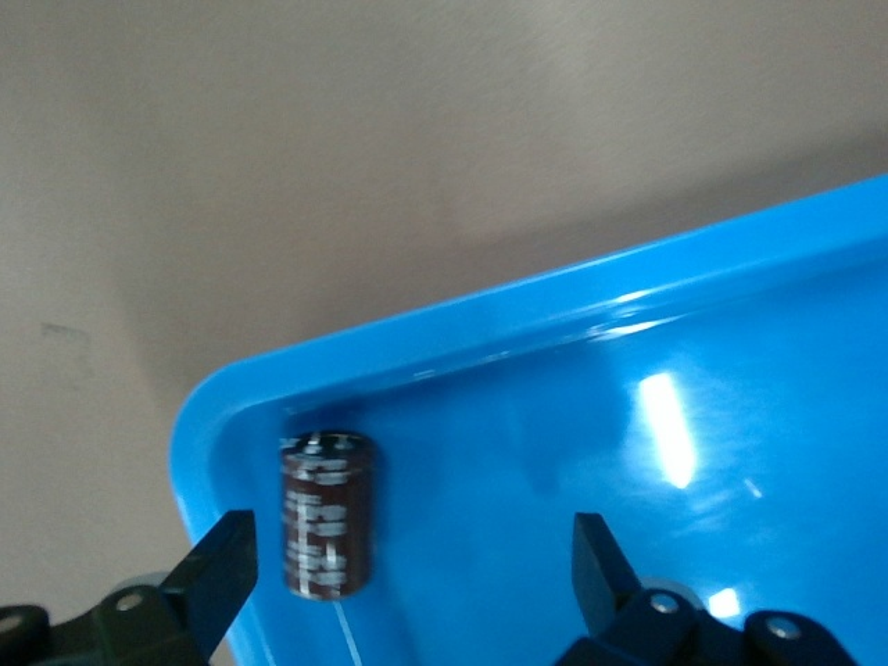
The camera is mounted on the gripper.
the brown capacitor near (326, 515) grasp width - 0.027 m
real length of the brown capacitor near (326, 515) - 0.051 m
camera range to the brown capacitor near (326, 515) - 0.158 m
